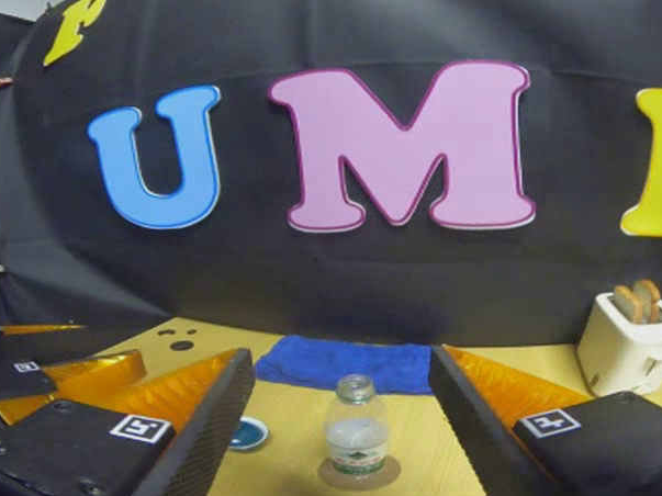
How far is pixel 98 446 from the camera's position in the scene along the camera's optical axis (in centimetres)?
6.0

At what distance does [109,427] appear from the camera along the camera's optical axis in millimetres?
69

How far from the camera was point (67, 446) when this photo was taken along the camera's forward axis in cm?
5.6

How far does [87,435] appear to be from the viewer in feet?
0.208

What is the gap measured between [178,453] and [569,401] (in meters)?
0.116

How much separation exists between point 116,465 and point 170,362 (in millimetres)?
741

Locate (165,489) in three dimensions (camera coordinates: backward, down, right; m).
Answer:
(-0.054, 0.058, -0.035)

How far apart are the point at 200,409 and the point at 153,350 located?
76.7 cm

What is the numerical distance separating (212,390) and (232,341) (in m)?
0.695

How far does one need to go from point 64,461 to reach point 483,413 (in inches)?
4.50

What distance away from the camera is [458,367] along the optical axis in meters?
0.125

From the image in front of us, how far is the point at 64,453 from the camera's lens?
52 millimetres

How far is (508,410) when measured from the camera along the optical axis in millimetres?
90

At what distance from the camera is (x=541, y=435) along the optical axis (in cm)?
6.8

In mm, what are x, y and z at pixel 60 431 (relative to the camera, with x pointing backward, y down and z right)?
(-61, 54, -70)

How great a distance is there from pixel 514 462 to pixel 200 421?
0.085 m

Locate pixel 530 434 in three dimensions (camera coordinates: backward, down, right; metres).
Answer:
(-0.070, 0.053, 0.051)

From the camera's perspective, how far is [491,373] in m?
0.116
